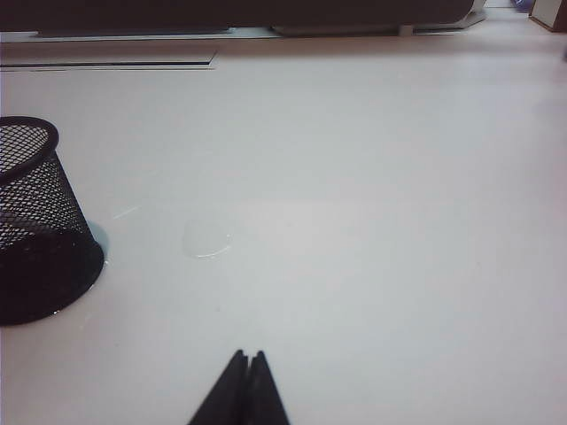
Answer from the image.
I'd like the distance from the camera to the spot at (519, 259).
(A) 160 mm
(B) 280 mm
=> B
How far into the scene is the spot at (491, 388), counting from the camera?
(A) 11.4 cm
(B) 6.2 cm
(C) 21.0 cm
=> C
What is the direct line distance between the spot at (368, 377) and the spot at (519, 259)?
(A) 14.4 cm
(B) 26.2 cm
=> A
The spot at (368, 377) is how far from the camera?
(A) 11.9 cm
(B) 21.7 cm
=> B
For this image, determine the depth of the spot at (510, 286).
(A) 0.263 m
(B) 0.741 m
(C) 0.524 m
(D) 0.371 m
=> A
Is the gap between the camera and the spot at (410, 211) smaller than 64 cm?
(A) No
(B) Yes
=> B
